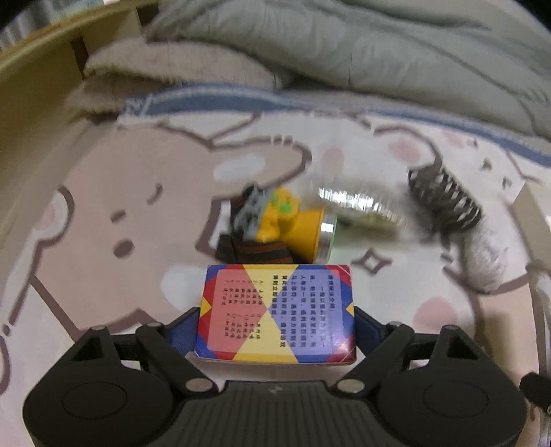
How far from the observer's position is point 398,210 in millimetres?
204

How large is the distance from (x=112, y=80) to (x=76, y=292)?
1.551 ft

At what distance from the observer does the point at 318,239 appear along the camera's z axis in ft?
0.654

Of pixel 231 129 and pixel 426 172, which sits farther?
pixel 231 129

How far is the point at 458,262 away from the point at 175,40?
56.2 cm

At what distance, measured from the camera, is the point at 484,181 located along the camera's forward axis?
256 millimetres

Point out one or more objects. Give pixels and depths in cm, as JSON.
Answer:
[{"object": "white fluffy ball", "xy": [486, 261], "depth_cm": 17.4}, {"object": "yellow headlamp", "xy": [286, 224], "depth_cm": 20.5}]

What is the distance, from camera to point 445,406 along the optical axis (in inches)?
1.74

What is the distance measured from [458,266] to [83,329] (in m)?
0.359

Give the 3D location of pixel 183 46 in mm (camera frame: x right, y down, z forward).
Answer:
(-169, -377, 339)

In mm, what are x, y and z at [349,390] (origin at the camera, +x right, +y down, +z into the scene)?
(19, 36, 58)

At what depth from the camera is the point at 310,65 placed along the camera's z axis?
1.317ft

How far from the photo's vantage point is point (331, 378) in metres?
0.159

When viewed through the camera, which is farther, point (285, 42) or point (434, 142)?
point (285, 42)

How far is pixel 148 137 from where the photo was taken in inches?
13.35

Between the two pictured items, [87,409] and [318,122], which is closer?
[87,409]

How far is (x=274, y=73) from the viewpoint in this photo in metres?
0.434

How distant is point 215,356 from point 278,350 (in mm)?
32
